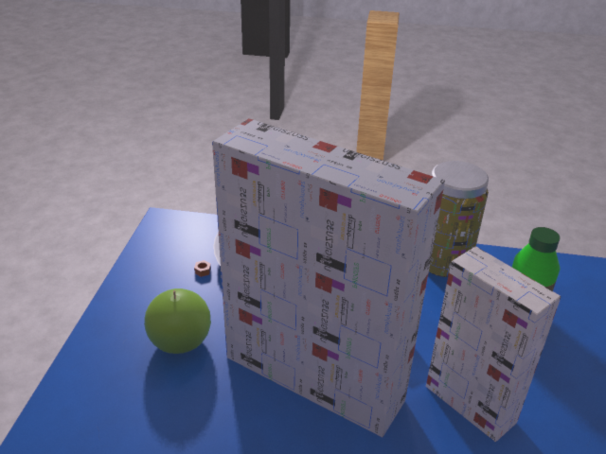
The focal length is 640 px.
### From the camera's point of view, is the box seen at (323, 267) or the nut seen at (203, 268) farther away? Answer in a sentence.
In this photo, of the nut seen at (203, 268) and the box seen at (323, 267), the more distant one is the nut.

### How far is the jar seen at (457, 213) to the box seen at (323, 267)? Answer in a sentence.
distance from the jar seen at (457, 213) to the box seen at (323, 267) is roughly 0.274 m

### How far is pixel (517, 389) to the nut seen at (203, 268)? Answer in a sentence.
The distance of pixel (517, 389) from the nut seen at (203, 268) is about 0.420 m.

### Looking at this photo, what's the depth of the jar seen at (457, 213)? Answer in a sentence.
From where the picture was taken, the jar seen at (457, 213) is about 0.766 m away.

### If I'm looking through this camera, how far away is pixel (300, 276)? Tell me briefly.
The z-distance from the camera to pixel (300, 276) is 0.578 m.

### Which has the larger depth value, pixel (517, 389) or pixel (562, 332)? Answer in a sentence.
Seen from the camera, of pixel (517, 389) and pixel (562, 332) the further one is pixel (562, 332).

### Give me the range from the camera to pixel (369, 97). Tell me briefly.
The distance between the lens and pixel (369, 97) is 2.465 m.

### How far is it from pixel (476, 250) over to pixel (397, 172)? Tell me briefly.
Pixel (476, 250) and pixel (397, 172) sit about 0.135 m from each other.

